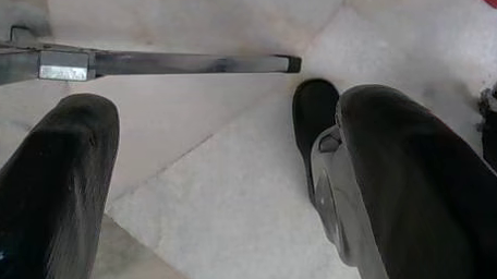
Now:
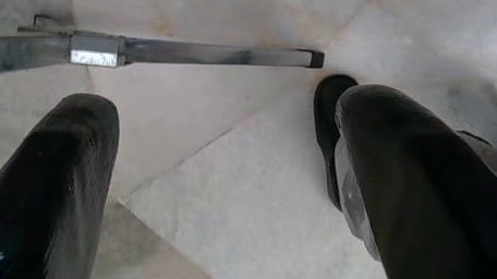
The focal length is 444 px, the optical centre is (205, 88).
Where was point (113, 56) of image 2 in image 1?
[83, 70]
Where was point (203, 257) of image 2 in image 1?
[187, 264]
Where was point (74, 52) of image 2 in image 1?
[43, 68]
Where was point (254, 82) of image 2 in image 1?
[233, 88]
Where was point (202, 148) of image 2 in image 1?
[183, 155]
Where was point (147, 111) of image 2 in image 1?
[128, 120]
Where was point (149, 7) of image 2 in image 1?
[127, 15]
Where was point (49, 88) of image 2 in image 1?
[28, 99]
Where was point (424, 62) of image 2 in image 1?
[399, 65]
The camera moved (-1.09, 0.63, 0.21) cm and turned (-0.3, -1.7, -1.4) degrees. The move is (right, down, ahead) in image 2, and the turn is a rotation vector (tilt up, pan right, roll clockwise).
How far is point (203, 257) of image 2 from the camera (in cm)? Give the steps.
Same point in image 1: (187, 264)
Lens distortion: small
Corrected for the turn = (187, 264) rotated by (0.3, 1.7, 1.4) degrees = (196, 261)
Disparity in x = 196 − 203 = -7 px, too small to triangulate
Estimated depth ≈ 68.0 cm
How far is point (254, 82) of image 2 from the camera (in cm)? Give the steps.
Same point in image 1: (233, 88)
Lens distortion: small
Corrected for the turn = (233, 88) rotated by (0.3, 1.7, 1.4) degrees = (246, 87)
Disparity in x = 246 − 254 = -8 px, too small to triangulate
Estimated depth ≈ 63.4 cm
